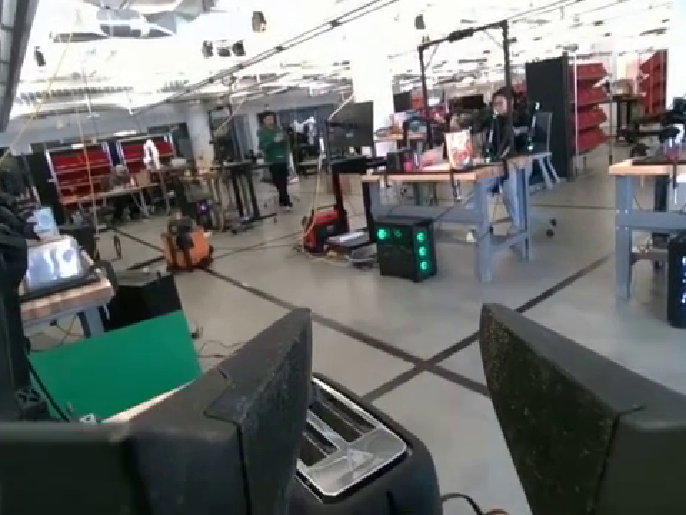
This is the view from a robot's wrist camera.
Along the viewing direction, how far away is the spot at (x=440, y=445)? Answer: It's about 190.1 centimeters away.
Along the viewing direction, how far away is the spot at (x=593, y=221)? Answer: It's about 454.4 centimeters away.
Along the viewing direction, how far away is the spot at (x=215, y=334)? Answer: It's about 348.7 centimeters away.
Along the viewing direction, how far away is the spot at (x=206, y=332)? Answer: It's about 354.5 centimeters away.
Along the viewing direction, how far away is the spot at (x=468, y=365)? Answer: It's about 246.8 centimeters away.
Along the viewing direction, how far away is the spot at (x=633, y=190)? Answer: It's about 281.4 centimeters away.
